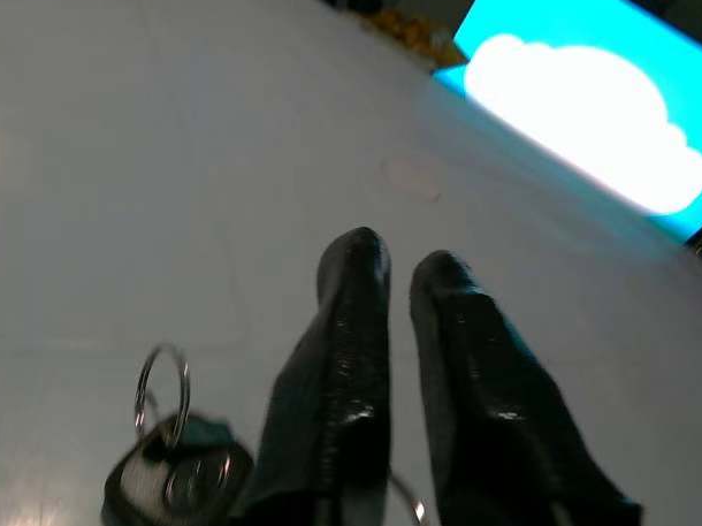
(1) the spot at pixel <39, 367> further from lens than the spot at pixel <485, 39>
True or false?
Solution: false
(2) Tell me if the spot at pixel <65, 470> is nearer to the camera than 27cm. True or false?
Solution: true
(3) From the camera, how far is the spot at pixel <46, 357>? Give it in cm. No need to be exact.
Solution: 13cm from the camera.
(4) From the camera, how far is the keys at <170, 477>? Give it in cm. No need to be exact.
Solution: Approximately 12cm.
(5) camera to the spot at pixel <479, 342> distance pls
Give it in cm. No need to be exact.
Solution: Roughly 7cm from the viewpoint.
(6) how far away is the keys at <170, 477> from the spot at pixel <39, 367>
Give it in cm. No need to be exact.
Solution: Roughly 5cm.
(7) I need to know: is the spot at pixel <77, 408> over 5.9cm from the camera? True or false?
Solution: true
